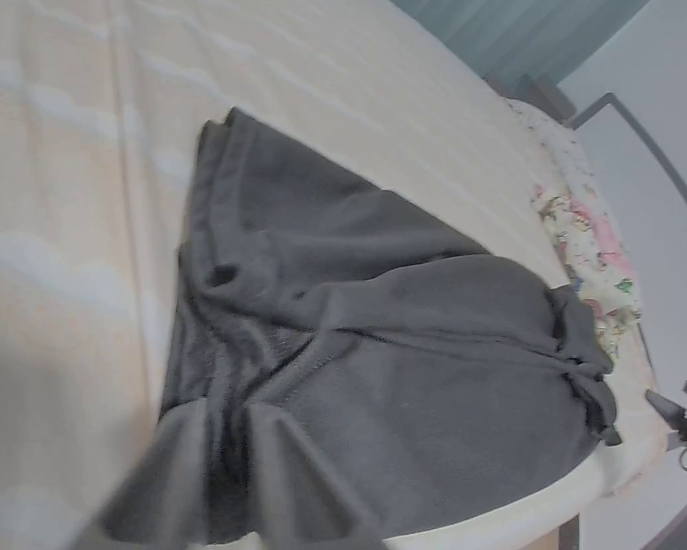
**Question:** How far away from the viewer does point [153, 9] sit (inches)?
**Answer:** 7.1 inches.

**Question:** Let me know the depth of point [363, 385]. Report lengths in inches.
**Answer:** 5.6 inches.

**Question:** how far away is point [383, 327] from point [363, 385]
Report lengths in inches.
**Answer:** 1.1 inches.

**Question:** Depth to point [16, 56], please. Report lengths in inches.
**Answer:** 3.7 inches.

